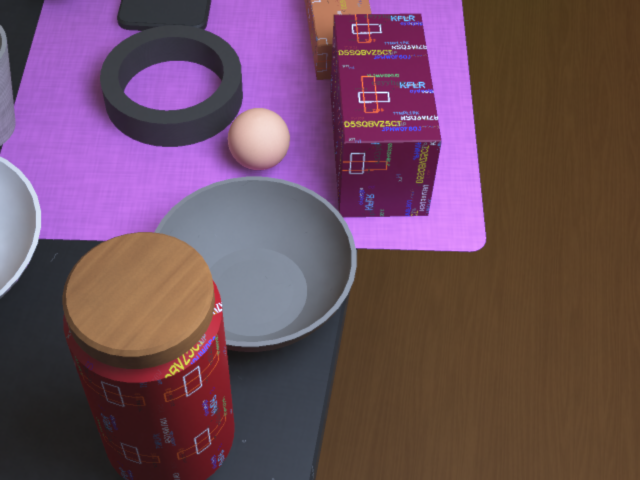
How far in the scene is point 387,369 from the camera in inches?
52.36

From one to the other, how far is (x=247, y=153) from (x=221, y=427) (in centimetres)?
21.0

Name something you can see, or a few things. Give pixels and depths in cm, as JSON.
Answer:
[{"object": "bowl", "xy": [268, 257], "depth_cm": 63.7}]

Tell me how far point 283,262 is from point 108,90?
0.186 metres

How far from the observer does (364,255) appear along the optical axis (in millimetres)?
1443

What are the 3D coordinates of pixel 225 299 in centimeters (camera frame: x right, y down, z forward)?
(-5.9, 3.7, 61.7)

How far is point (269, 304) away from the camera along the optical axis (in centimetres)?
61.6

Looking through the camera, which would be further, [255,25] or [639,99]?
[639,99]

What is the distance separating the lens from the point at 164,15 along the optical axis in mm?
770

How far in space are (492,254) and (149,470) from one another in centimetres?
100.0

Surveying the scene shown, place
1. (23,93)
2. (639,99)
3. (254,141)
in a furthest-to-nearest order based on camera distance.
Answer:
(639,99), (23,93), (254,141)

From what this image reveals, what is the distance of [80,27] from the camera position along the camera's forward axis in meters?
0.772

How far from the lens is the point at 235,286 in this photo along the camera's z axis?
0.624 meters

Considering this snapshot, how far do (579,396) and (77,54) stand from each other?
0.849 meters

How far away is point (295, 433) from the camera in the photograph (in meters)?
0.568

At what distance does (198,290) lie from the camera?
0.445m

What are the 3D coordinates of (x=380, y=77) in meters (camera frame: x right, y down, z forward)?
(0.039, -0.106, 0.637)

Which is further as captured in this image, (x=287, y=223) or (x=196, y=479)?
(x=287, y=223)
